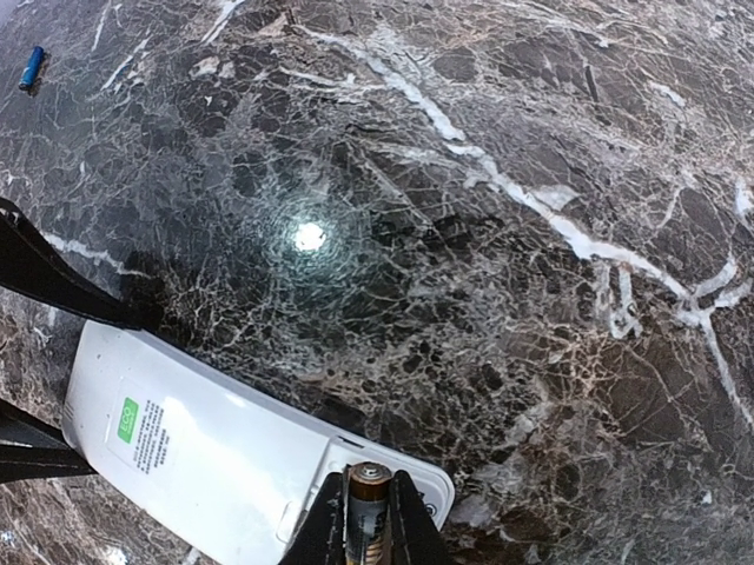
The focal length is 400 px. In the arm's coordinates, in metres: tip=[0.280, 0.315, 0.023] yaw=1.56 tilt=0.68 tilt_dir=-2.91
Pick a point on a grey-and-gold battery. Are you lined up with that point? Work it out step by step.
Grey-and-gold battery: at (368, 477)
Where the gripper would land if lowered vertically: (378, 473)
Error right in the picture ≈ 0.002 m
Error up in the picture ≈ 0.006 m
Picture right, in the arm's axes = (cos(yaw), sin(yaw)) = (cos(1.56), sin(1.56)) = (0.011, 1.000)
Picture up, in the arm's axes = (-sin(yaw), cos(yaw)) = (-1.000, 0.011)
Move = error right × picture right + error up × picture up = 0.002 × (0.011, 1.000) + 0.006 × (-1.000, 0.011) = (-0.006, 0.002) m
Goal = tip + move = (0.280, 0.315) + (-0.006, 0.002) = (0.274, 0.317) m
Length of the move = √((-0.006)² + 0.002²) = 0.006 m
Lined up (within 0.02 m)? 0.006 < 0.02, so yes
